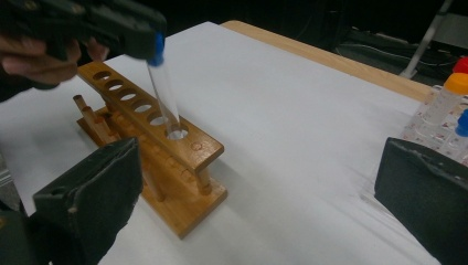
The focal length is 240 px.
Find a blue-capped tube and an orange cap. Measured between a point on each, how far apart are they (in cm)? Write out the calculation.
Blue-capped tube: pixel (157, 65), depth ≈ 17.0 cm
Orange cap: pixel (455, 85), depth ≈ 21.8 cm
Offset across the image ≈ 25.6 cm
Depth offset = 21.8 − 17.0 = 4.8 cm
Distance = √(offset across the image² + depth offset²) = √(25.6² + 4.8²) = 26.0 cm
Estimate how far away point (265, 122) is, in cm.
36.0
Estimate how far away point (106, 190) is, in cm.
6.5
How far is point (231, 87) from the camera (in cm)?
42.4
